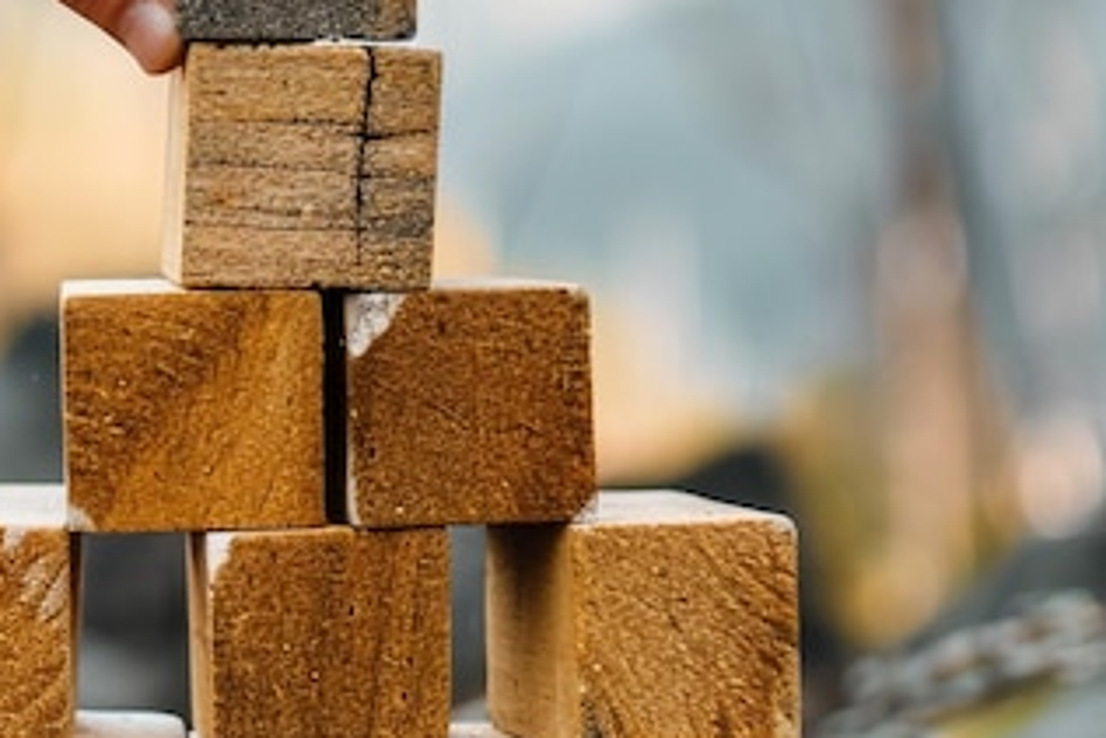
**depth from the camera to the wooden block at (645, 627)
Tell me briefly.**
The wooden block at (645, 627) sits 29.6 inches from the camera.

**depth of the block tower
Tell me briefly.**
The block tower sits 29.6 inches from the camera.

